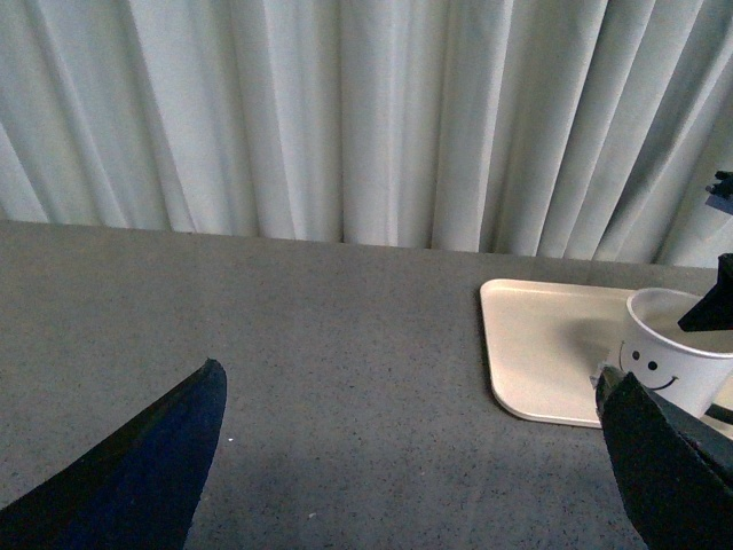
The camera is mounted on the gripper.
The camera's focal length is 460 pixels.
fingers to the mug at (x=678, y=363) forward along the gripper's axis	19.5 cm
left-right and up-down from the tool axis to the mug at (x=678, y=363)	right by 23.4 cm / down by 16.1 cm
